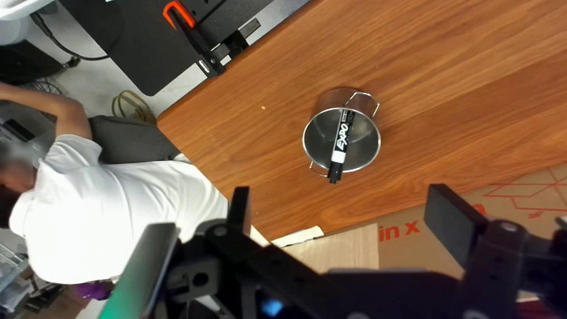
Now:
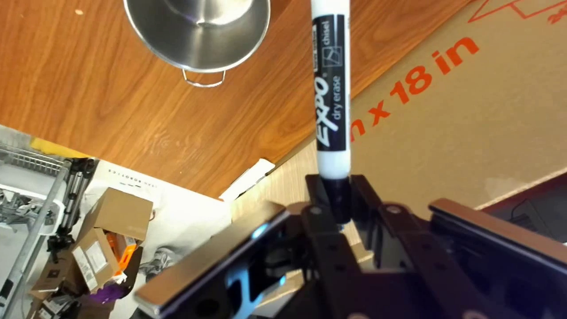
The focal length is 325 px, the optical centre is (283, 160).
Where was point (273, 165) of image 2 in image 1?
[322, 234]
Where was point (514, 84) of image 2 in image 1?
hidden
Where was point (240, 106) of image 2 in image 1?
[321, 188]
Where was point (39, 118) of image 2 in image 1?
[196, 147]
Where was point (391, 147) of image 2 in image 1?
[413, 252]
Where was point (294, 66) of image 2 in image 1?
[368, 178]
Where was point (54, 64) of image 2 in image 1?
[230, 125]
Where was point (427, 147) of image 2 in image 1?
[437, 261]
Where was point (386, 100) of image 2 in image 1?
[419, 221]
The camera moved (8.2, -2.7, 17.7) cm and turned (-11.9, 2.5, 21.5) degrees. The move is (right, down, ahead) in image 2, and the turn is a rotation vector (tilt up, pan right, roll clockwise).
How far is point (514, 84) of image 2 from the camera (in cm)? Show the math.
In image 1: hidden, so can't triangulate
Depth: about 25.0 cm
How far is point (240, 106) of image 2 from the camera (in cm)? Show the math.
In image 1: (321, 188)
Lens distortion: small
With the camera's turn undone = (321, 188) rotated by (11.9, -2.5, -21.5) degrees = (302, 108)
Shift in x = 302 - 240 = 62 px
Pixels from centre = 302 - 283 = 19 px
Depth = (focal length * move right - pixels from centre * move ahead) / shift = (325 * 8.2 - 19 * 17.7) / 62 = (2665 - 336.3) / 62 = 2328.7 / 62 = 37.6 cm
